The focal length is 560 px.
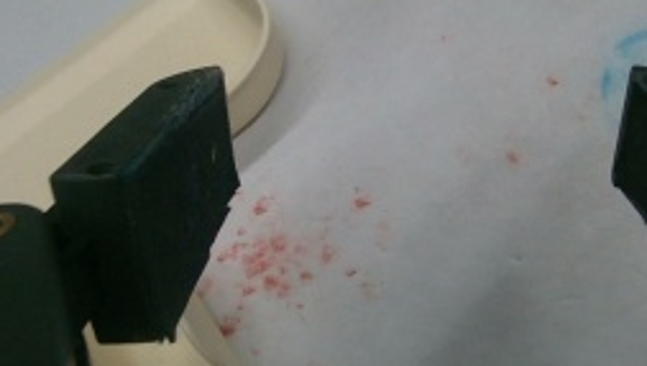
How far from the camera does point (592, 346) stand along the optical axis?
0.126 metres

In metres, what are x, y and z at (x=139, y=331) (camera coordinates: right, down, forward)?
(-0.026, 0.021, 0.085)

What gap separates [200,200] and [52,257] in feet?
0.095

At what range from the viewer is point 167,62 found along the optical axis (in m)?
0.225

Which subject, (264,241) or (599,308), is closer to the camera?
(599,308)

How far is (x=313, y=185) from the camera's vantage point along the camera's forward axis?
0.574 feet

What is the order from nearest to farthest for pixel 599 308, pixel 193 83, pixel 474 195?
pixel 193 83
pixel 599 308
pixel 474 195

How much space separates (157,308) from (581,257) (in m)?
0.103

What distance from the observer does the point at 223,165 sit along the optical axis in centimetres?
10.8

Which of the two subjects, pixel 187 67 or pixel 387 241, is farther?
pixel 187 67

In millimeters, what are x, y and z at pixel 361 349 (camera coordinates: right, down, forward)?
(10, 42, 146)

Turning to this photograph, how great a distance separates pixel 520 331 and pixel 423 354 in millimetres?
25

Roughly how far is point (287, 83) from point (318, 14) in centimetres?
3.4

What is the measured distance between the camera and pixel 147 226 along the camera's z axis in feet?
0.266

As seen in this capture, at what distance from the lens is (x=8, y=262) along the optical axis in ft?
0.235

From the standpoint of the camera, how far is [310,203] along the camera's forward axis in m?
0.172

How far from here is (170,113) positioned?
0.092m

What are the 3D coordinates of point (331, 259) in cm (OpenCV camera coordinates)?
(0.3, 2.2, 16.1)

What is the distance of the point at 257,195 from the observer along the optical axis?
0.180m

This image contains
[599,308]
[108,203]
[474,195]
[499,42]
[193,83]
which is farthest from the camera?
[499,42]

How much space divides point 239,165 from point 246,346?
60 mm
